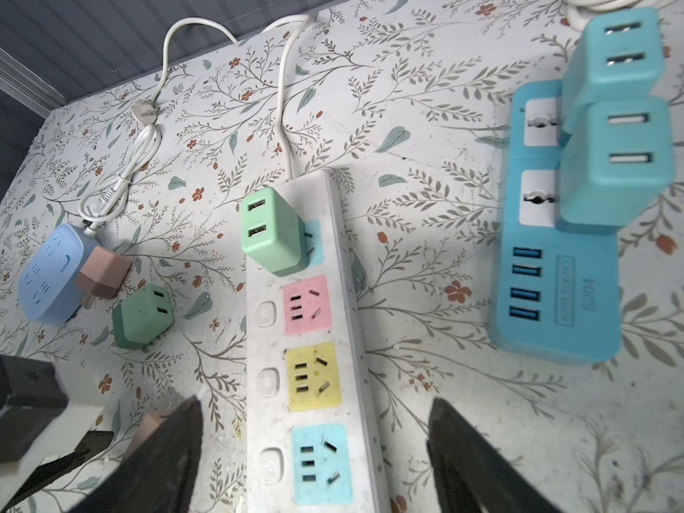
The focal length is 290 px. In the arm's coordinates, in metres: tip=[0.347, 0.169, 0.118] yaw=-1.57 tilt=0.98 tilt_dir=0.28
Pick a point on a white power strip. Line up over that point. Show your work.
White power strip: at (314, 449)
Going straight down, the gripper lands at: (366, 408)
Gap right in the picture ≈ -0.031 m
Gap up in the picture ≈ -0.019 m
Picture right, in the arm's axes = (cos(yaw), sin(yaw)) = (cos(-1.57), sin(-1.57)) = (0.001, -1.000)
Picture up, in the arm's axes = (-sin(yaw), cos(yaw)) = (1.000, 0.001)
Move = gap right × picture right + gap up × picture up = -0.031 × (0.001, -1.000) + (-0.019) × (1.000, 0.001) = (-0.019, 0.031) m
Goal = tip + move = (0.347, 0.169) + (-0.019, 0.031) = (0.328, 0.200) m
Length of the move = √((-0.019)² + 0.031²) = 0.036 m
Lined up before moving (within 0.02 m)? 0.036 ≥ 0.02, so no
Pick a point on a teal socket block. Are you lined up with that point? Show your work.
Teal socket block: at (617, 63)
Going straight down, the gripper lands at: (366, 408)
Gap right in the picture ≈ 0.136 m
Gap up in the picture ≈ 0.129 m
Picture right, in the arm's axes = (cos(yaw), sin(yaw)) = (cos(-1.57), sin(-1.57)) = (0.001, -1.000)
Picture up, in the arm's axes = (-sin(yaw), cos(yaw)) = (1.000, 0.001)
Move = gap right × picture right + gap up × picture up = 0.136 × (0.001, -1.000) + 0.129 × (1.000, 0.001) = (0.129, -0.136) m
Goal = tip + move = (0.347, 0.169) + (0.129, -0.136) = (0.476, 0.033) m
Length of the move = √(0.129² + (-0.136)²) = 0.187 m
Lined up (within 0.02 m)? 0.187 ≥ 0.02, so no
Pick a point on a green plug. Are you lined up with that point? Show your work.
Green plug: at (143, 314)
Going straight down, the gripper lands at: (366, 408)
Gap right in the picture ≈ -0.196 m
Gap up in the picture ≈ 0.071 m
Picture right, in the arm's axes = (cos(yaw), sin(yaw)) = (cos(-1.57), sin(-1.57)) = (0.001, -1.000)
Picture up, in the arm's axes = (-sin(yaw), cos(yaw)) = (1.000, 0.001)
Move = gap right × picture right + gap up × picture up = -0.196 × (0.001, -1.000) + 0.071 × (1.000, 0.001) = (0.071, 0.196) m
Goal = tip + move = (0.347, 0.169) + (0.071, 0.196) = (0.418, 0.365) m
Length of the move = √(0.071² + 0.196²) = 0.208 m
Lined up (within 0.02 m)? 0.208 ≥ 0.02, so no
